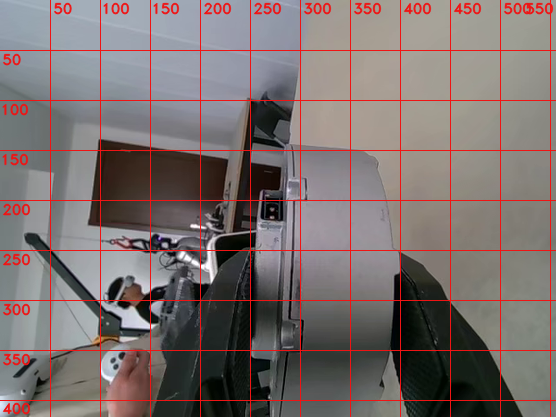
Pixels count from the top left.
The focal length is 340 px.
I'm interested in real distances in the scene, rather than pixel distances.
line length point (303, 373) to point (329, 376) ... 0.6cm.
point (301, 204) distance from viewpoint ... 8.4cm.
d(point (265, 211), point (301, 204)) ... 1.3cm.
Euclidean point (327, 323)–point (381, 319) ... 1.2cm.
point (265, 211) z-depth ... 9.3cm.
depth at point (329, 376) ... 8.0cm.
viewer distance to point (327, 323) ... 7.6cm.
